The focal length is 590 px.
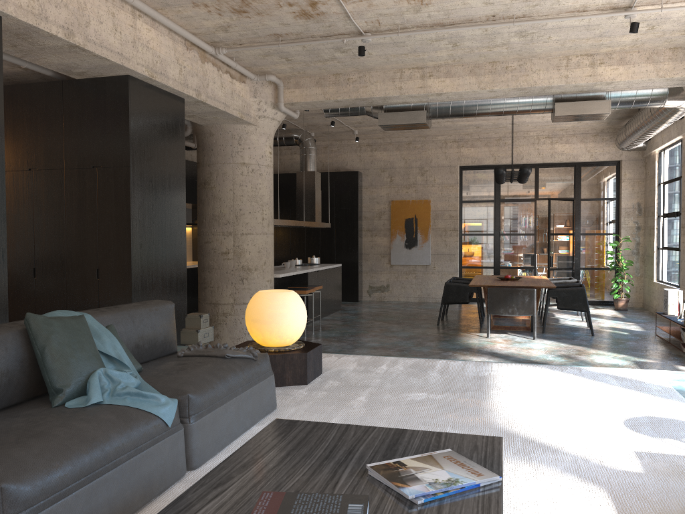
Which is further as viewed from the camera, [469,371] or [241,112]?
[241,112]

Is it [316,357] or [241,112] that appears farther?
[241,112]

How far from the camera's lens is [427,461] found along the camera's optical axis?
74.5 inches

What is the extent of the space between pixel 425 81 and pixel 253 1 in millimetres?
2806

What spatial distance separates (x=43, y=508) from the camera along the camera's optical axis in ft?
5.94

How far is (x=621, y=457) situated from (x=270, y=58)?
5886 mm

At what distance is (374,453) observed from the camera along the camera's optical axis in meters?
2.03

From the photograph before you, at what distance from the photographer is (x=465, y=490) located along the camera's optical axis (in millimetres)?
1722

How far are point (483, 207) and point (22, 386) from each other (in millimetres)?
12095

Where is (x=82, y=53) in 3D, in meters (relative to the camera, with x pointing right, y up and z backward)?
(-2.13, 1.67, -4.86)

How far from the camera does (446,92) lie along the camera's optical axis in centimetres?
745

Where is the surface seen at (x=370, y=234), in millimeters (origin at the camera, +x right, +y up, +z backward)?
(655, 529, -14006)

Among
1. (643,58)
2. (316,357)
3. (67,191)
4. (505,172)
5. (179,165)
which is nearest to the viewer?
(316,357)

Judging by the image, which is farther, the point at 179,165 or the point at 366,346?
the point at 366,346

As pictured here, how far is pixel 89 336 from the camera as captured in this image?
2.64 metres

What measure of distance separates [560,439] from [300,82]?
611 cm

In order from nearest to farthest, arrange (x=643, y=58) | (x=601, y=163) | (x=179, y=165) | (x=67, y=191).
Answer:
1. (x=67, y=191)
2. (x=179, y=165)
3. (x=643, y=58)
4. (x=601, y=163)

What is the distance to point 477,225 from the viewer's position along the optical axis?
44.6 ft

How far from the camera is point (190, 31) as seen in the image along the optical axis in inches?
243

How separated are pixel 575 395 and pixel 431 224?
32.4 ft

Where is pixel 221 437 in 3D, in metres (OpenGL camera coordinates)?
(-0.59, -0.89, -2.91)

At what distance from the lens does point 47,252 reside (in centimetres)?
580

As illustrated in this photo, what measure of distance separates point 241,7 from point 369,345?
465 cm
